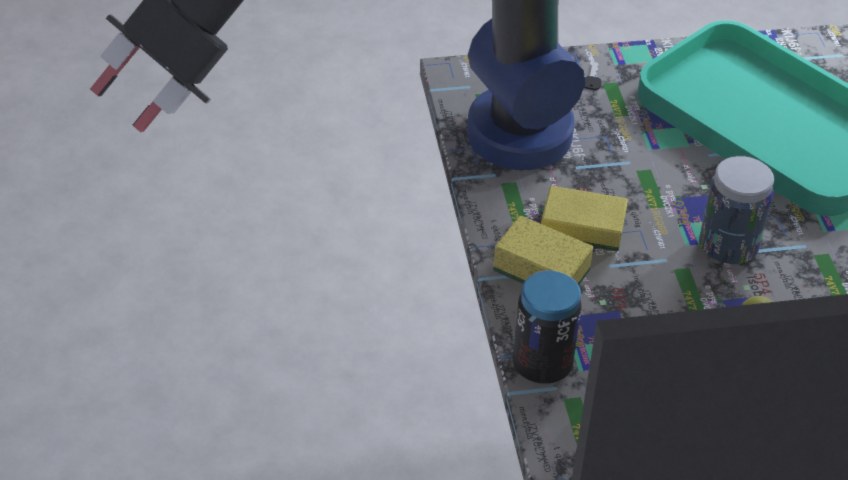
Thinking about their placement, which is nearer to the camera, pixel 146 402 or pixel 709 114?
pixel 709 114

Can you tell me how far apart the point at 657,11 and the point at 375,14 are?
582 mm

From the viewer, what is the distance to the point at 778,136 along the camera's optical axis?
1.952 metres

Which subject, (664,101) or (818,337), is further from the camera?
(664,101)

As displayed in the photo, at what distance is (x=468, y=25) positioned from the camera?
3.207 m

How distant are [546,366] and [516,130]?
1.185 feet

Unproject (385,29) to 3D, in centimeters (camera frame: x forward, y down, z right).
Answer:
(319.1, -42.5, -7.8)

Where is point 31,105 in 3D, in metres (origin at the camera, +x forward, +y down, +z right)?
(2.995, -0.255, -0.744)

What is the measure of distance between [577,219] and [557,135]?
0.141 metres

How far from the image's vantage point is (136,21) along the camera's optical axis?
5.155ft

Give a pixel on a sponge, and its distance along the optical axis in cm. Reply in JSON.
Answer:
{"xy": [540, 252], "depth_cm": 174.8}

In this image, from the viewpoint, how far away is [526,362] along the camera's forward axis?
164.6 cm

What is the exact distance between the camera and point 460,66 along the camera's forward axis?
6.681 feet

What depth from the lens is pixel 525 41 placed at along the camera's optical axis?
178.7 centimetres

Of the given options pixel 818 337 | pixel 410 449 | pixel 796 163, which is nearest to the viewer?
pixel 818 337

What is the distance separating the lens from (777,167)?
187.0cm

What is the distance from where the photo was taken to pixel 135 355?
2566mm

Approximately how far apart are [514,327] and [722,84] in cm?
50.6
